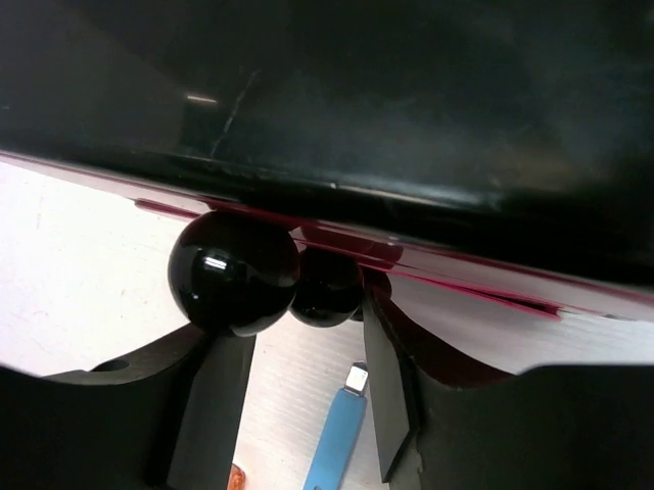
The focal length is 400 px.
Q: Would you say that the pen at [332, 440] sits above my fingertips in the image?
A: no
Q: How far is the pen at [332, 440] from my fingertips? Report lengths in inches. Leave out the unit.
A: 4.8
